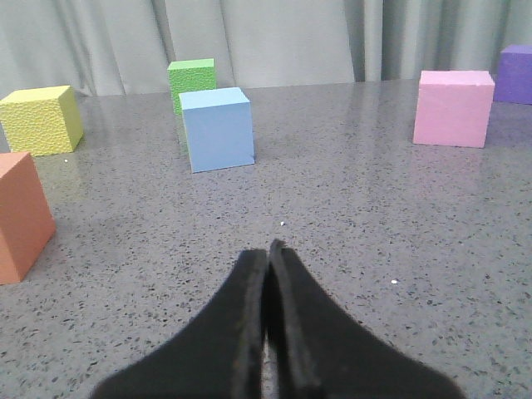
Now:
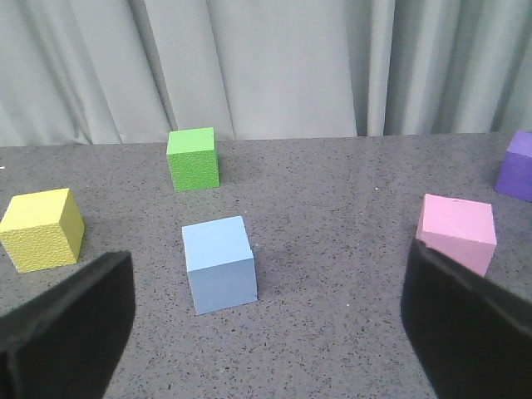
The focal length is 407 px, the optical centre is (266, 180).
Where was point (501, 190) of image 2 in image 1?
[499, 98]
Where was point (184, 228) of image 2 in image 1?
[181, 93]
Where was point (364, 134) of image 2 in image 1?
[362, 80]
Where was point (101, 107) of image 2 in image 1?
[107, 57]
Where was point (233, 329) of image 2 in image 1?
[229, 179]
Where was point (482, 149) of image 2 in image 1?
hidden
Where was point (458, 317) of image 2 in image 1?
on the gripper
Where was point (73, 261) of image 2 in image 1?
[69, 149]
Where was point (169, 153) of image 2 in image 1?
[169, 71]
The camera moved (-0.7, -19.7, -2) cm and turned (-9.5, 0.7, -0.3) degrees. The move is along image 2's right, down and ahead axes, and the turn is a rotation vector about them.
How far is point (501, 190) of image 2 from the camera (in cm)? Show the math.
Same point in image 1: (499, 98)
Lens distortion: small
Without the rotation = (499, 98) rotated by (9.5, -0.7, 0.3) degrees = (504, 27)
Shift in y = 27 - 190 = -163 px
Pixels from centre = 27 - 180 = -153 px
Depth = (focal length * move down - pixels from centre * move ahead) / shift = (407 * (-19.7) - (-153) * (-2)) / (-163) = (-8017.9 - 306) / (-163) = -8323.9 / (-163) = 51.1 cm
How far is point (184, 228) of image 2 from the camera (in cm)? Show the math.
Same point in image 1: (181, 93)
Lens distortion: small
Without the rotation = (181, 93) rotated by (9.5, -0.7, 0.3) degrees = (172, 18)
Shift in y = 18 - 228 = -210 px
Pixels from centre = 18 - 180 = -162 px
Depth = (focal length * move down - pixels from centre * move ahead) / shift = (407 * (-19.7) - (-162) * (-2)) / (-210) = (-8017.9 - 324) / (-210) = -8341.9 / (-210) = 39.7 cm
